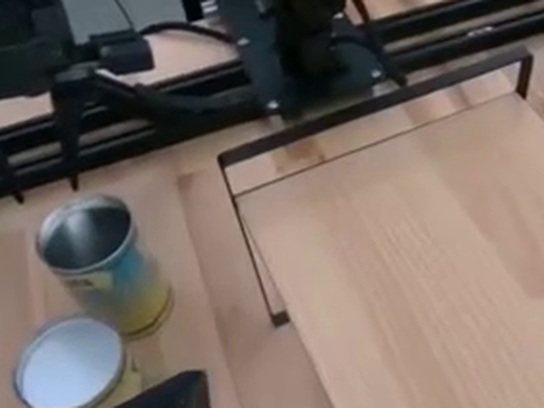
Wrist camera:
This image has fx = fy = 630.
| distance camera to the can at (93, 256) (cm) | 44 |
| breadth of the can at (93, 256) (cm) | 5 |
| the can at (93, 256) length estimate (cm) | 11 |
